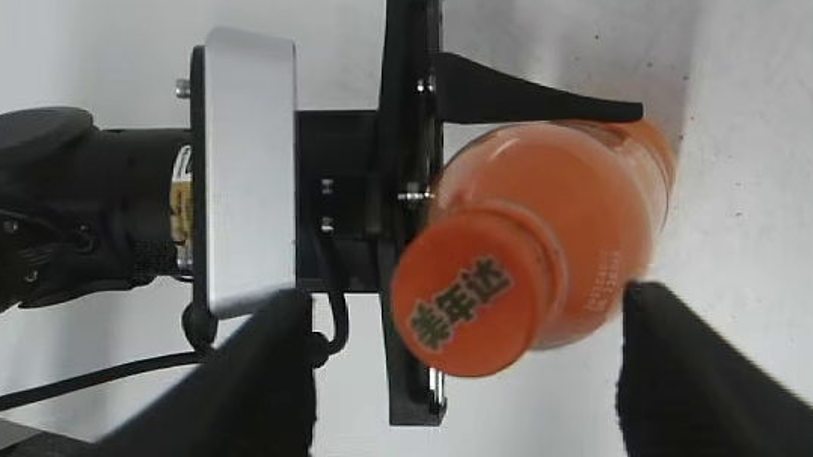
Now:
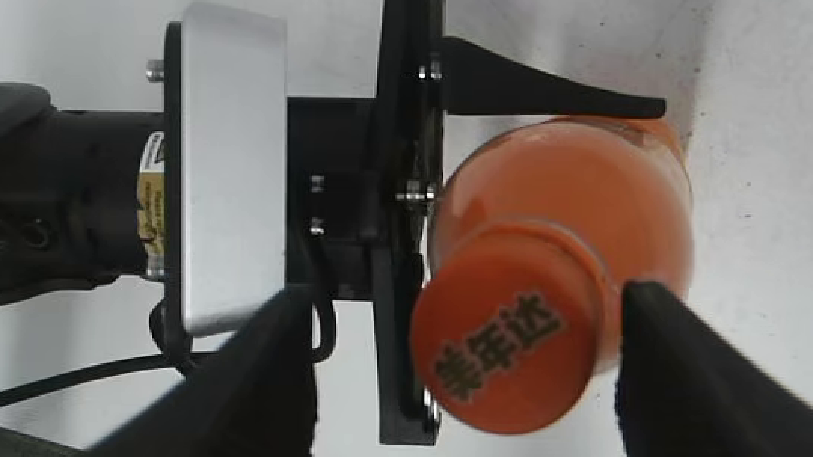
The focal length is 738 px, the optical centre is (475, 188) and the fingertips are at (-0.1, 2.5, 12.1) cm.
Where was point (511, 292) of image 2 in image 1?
[470, 257]
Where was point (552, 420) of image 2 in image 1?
[509, 363]
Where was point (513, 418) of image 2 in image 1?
[476, 363]
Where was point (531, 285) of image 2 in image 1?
[487, 251]
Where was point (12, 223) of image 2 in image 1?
[61, 229]
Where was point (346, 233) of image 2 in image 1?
[353, 229]
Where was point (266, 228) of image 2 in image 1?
[279, 221]
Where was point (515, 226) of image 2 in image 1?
[480, 207]
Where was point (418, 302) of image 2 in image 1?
[396, 271]
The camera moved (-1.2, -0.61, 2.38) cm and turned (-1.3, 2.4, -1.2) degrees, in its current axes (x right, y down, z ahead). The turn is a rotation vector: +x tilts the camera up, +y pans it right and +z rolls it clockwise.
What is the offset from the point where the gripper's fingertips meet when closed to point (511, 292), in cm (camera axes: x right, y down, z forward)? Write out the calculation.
Match in image 1: (470, 257)
Lens distortion: small
With the camera's turn undone = (470, 257) rotated by (1.3, -2.4, 1.2) degrees = (438, 240)
Parallax in x = 438 − 511 = -73 px
Pixels from centre = 438 − 475 = -37 px
Depth = (focal length × move right − pixels from centre × move ahead) ÷ parallax = (738 × (-1.2) − (-37) × 2.38) ÷ (-73) = (-885.6 − (-88.06)) ÷ (-73) = -797.54 ÷ (-73) = 10.9 cm
Right of the camera = (x − centre x) × depth ÷ focal length = (511 − 475) × 10.9 ÷ 738 = 0.5 cm
Down from the camera = (y − centre y) × depth ÷ focal length = (292 − 188) × 10.9 ÷ 738 = 1.5 cm
From the fingertips = (right, down, depth) − fingertips = (0.5, 1.5, 10.9) − (-0.1, 2.5, 12.1) = (0.6, -1.0, -1.2) cm
Would the fingertips close on that exact spot? maybe
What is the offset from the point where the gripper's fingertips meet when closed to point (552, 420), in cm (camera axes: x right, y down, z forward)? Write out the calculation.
Match in image 1: (509, 363)
Lens distortion: small
With the camera's turn undone = (509, 363) rotated by (1.3, -2.4, 1.2) degrees = (474, 346)
Parallax in x = 474 − 552 = -78 px
Pixels from centre = 474 − 475 = -1 px
Depth = (focal length × move right − pixels from centre × move ahead) ÷ parallax = (738 × (-1.2) − (-1) × 2.38) ÷ (-78) = (-885.6 − (-2.38)) ÷ (-78) = -883.22 ÷ (-78) = 11.3 cm
Right of the camera = (x − centre x) × depth ÷ focal length = (552 − 475) × 11.3 ÷ 738 = 1.2 cm
Down from the camera = (y − centre y) × depth ÷ focal length = (420 − 188) × 11.3 ÷ 738 = 3.6 cm
From the fingertips = (right, down, depth) − fingertips = (1.2, 3.6, 11.3) − (-0.1, 2.5, 12.1) = (1.3, 1.1, -0.8) cm
Would the fingertips close on that exact spot? yes
